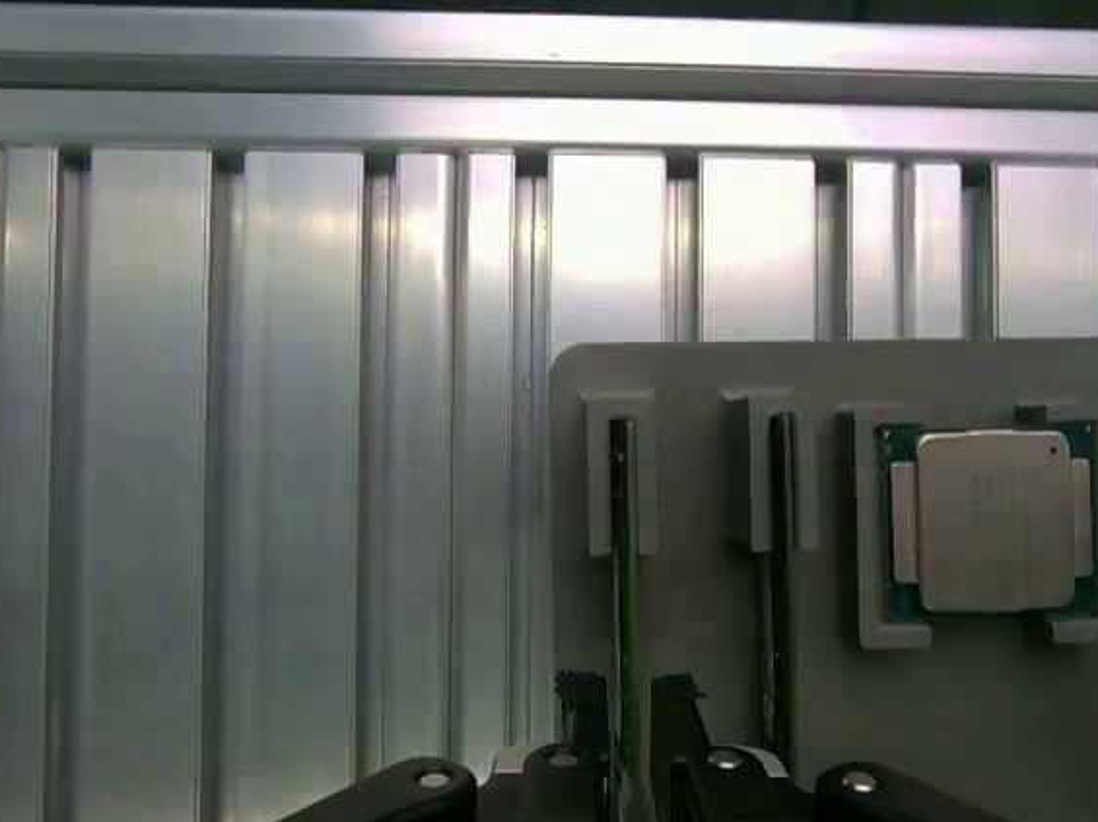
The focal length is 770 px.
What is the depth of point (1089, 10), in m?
1.09
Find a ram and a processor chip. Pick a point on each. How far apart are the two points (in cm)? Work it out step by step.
Ram: at (620, 521), depth ≈ 17.1 cm
Processor chip: at (992, 521), depth ≈ 18.0 cm
Offset in the image plane ≈ 8.8 cm
Depth offset = 18.0 − 17.1 = 0.9 cm
Straight-line distance = √(offset in the image plane² + depth offset²) = √(8.8² + 0.9²) = 8.8 cm
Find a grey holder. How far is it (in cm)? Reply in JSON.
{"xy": [710, 376], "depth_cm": 19.5}
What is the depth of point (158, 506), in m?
0.20
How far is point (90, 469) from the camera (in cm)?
19.8
